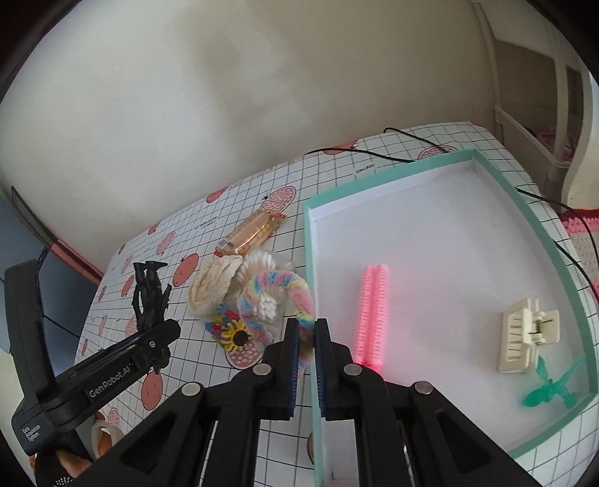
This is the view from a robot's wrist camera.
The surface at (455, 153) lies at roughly 20.2 centimeters from the camera.
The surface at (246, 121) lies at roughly 41.1 centimeters from the camera.
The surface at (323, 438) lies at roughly 14.0 centimeters from the camera.
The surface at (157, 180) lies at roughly 55.2 centimeters from the camera.
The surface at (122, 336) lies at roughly 36.9 centimeters from the camera.
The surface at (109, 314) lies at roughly 46.4 centimeters from the camera.
